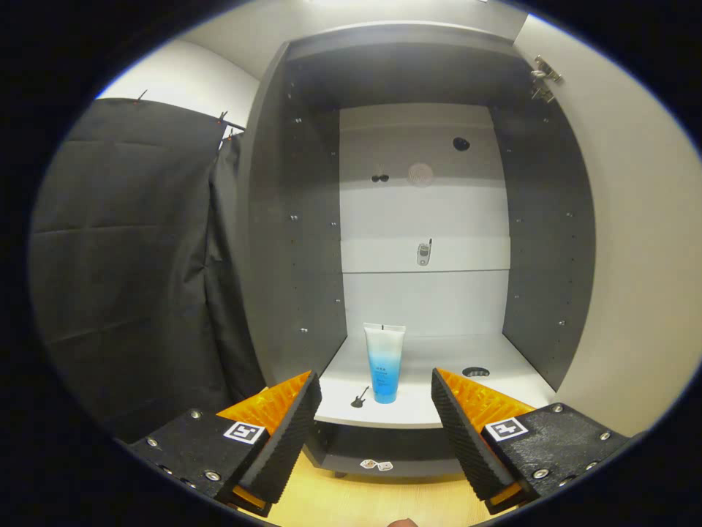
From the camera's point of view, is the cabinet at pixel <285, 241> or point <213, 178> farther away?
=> Point <213, 178>.
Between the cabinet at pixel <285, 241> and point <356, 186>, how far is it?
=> Roughly 0.257 m.
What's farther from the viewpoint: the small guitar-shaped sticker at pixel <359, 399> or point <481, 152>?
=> Point <481, 152>.
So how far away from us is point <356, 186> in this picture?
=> Roughly 0.462 m.
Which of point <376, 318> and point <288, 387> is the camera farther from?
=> Point <376, 318>.
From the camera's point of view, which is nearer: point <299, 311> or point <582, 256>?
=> Point <582, 256>.
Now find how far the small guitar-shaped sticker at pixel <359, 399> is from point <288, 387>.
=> Roughly 0.203 m.
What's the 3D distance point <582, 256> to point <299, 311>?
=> Roughly 0.357 m.
